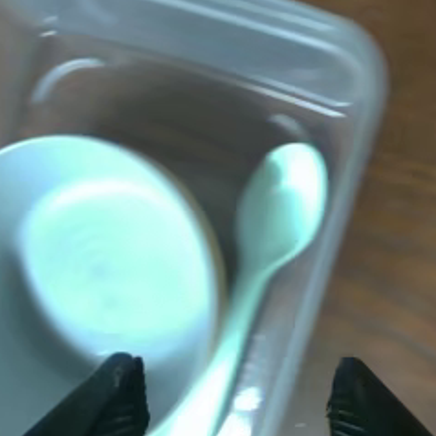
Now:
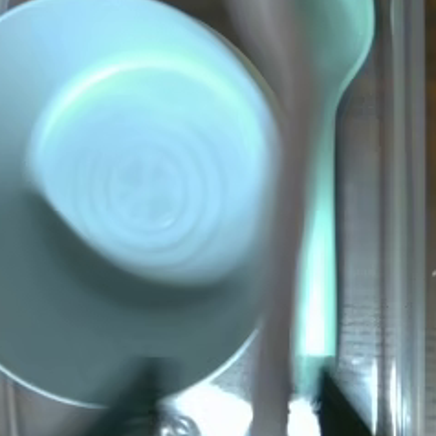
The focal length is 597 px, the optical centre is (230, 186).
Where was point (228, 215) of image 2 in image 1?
[158, 329]
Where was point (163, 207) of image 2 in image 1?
[111, 304]
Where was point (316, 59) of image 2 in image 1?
[265, 234]
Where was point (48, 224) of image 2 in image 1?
[16, 283]
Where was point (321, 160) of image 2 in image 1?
[241, 312]
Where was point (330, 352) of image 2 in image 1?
out of view
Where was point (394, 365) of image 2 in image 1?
out of view
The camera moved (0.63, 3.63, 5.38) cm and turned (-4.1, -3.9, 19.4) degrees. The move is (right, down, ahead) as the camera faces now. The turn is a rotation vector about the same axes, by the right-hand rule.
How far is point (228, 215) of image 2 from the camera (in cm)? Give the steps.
In image 1: (158, 329)
Lens distortion: small
With the camera's turn undone = (158, 329) rotated by (4.1, 3.9, -19.4) degrees = (242, 294)
Shift in y = 294 - 215 = 79 px
Pixels from centre = 294 - 186 = 108 px
Depth = (focal length · move down - pixels from centre · move ahead) / shift = (597 · 3.63 - 108 · 5.38) / 79 = (2167.11 - 581.04) / 79 = 1586.07 / 79 = 20.1 cm
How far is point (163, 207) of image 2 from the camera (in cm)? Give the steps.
In image 1: (111, 304)
Lens distortion: small
With the camera's turn undone = (111, 304) rotated by (4.1, 3.9, -19.4) degrees = (191, 285)
Shift in y = 285 - 207 = 78 px
Pixels from centre = 285 - 186 = 99 px
Depth = (focal length · move down - pixels from centre · move ahead) / shift = (597 · 3.63 - 99 · 5.38) / 78 = (2167.11 - 532.62) / 78 = 1634.49 / 78 = 21.0 cm
